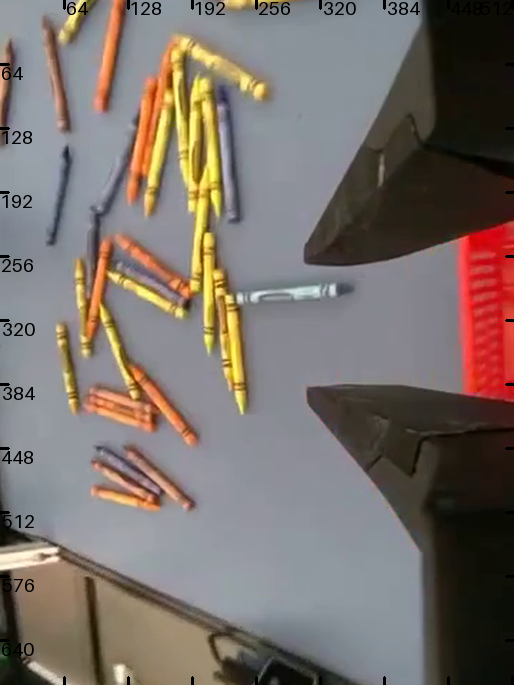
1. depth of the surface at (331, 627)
35.2 centimeters.
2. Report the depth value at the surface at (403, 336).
29.4 centimeters.
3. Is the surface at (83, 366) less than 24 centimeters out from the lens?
No.
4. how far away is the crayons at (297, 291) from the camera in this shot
32.3 centimeters.
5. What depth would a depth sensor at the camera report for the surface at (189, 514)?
41.3 centimeters.
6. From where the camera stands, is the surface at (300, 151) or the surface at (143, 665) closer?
The surface at (300, 151).
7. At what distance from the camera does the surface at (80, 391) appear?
46.5 centimeters.
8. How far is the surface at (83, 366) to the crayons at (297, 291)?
24.7 centimeters.
